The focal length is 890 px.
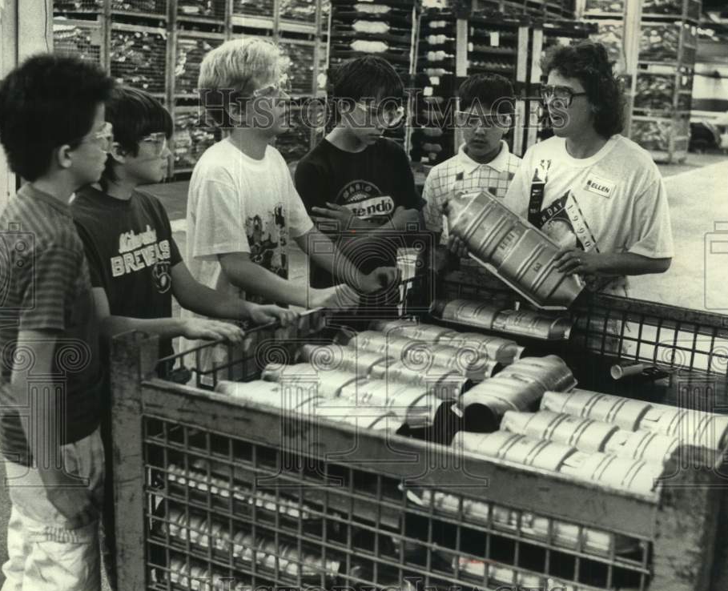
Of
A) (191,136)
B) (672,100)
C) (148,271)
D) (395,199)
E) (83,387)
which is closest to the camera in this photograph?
(83,387)

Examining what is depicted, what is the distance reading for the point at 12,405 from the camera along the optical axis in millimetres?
1715

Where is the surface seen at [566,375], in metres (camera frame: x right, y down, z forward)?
(0.42, 0.17, 1.85)

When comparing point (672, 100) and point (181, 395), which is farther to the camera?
point (672, 100)

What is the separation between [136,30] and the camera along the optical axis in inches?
330

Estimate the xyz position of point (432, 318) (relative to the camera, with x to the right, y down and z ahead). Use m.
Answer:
(0.18, 0.06, 2.33)

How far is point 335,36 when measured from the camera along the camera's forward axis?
7.90 metres

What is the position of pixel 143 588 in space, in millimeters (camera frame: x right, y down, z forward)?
(-385, 511, 1570)

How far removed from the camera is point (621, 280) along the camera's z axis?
9.17ft

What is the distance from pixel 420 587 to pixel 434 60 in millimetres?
7139

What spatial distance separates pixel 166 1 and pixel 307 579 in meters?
8.16

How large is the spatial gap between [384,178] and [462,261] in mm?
779

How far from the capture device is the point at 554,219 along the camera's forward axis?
272cm

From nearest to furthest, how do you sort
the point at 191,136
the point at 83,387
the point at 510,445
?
the point at 510,445 → the point at 83,387 → the point at 191,136

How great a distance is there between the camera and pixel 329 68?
7961 millimetres

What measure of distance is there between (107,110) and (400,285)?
0.84 meters

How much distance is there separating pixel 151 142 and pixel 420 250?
935 millimetres

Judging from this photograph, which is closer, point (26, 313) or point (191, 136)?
point (26, 313)

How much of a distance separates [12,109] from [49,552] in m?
0.84

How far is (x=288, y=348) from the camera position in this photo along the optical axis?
1918mm

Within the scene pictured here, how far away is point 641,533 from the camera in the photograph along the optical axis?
115 centimetres

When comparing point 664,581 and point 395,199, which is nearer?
point 664,581

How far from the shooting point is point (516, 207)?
9.28 ft
